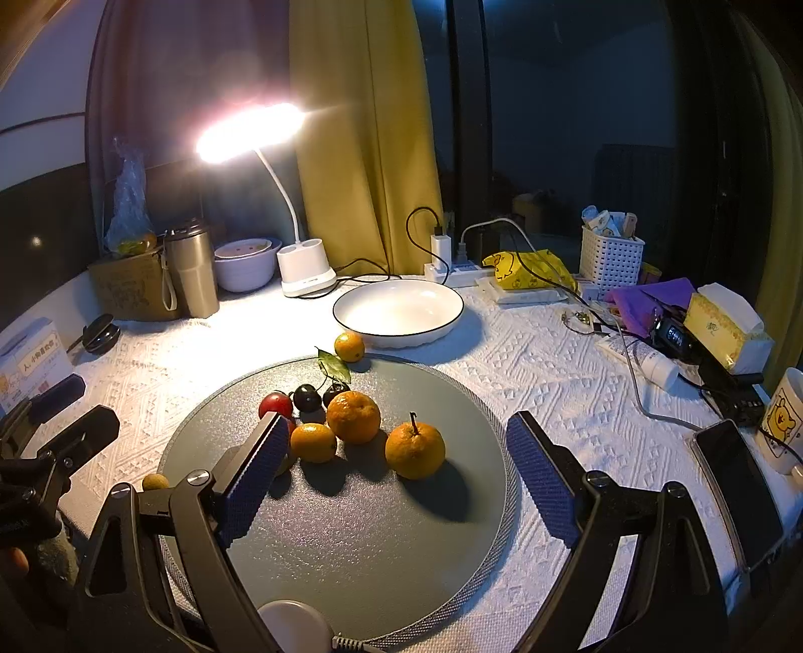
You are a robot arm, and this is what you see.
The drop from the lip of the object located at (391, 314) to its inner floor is 0.025 m.
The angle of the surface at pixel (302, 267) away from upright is 5°.
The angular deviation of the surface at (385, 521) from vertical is 89°.
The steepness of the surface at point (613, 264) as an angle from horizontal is 90°.
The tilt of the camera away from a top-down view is 61°.
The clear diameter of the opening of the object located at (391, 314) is 0.171 m.
